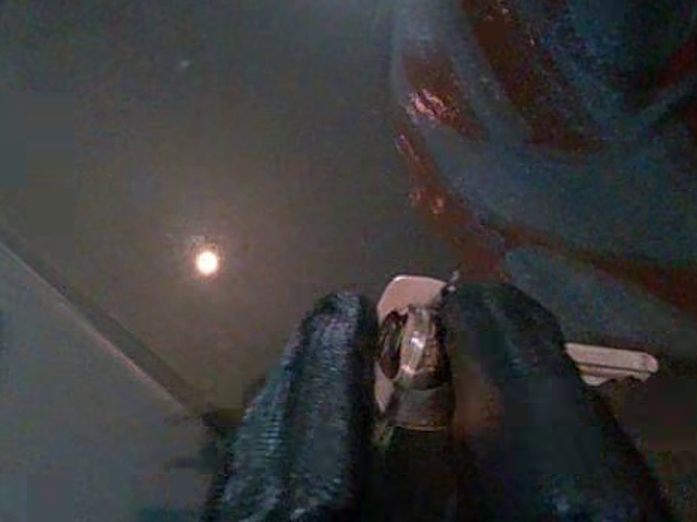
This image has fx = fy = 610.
Which one is more distant from the lens: the spot at pixel column 66, row 427 or the spot at pixel column 535, row 437?
[a] the spot at pixel column 535, row 437
[b] the spot at pixel column 66, row 427
Answer: b
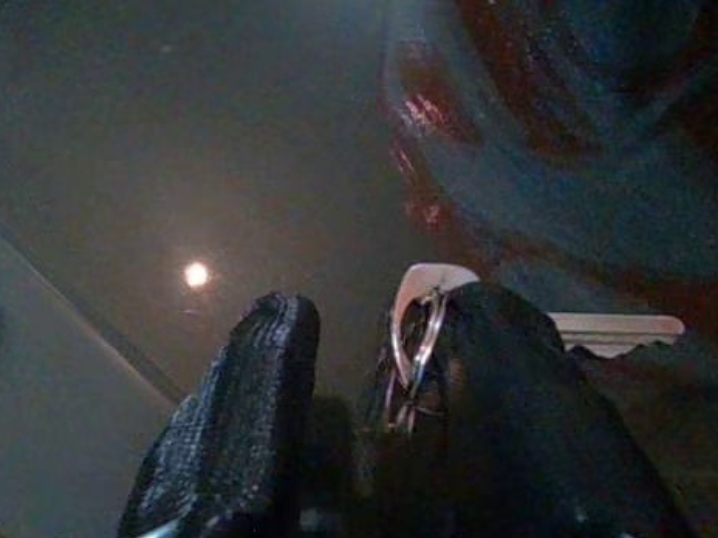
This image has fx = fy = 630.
Which one is more distant from the lens: the spot at pixel column 206, row 436 or the spot at pixel column 48, row 537?
[a] the spot at pixel column 48, row 537
[b] the spot at pixel column 206, row 436
Answer: a
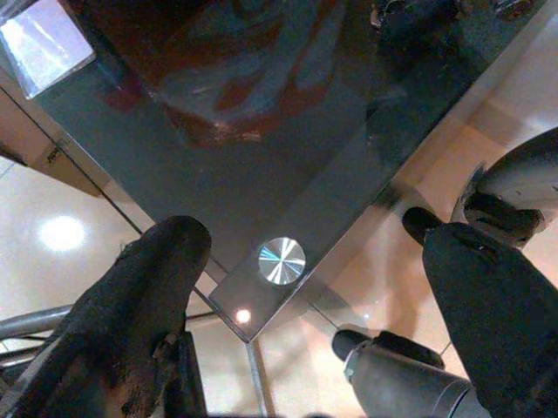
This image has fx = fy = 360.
Which one is more distant from the lens: the spot at pixel column 302, row 385 or the spot at pixel column 146, row 340?
[a] the spot at pixel column 146, row 340
[b] the spot at pixel column 302, row 385
Answer: b
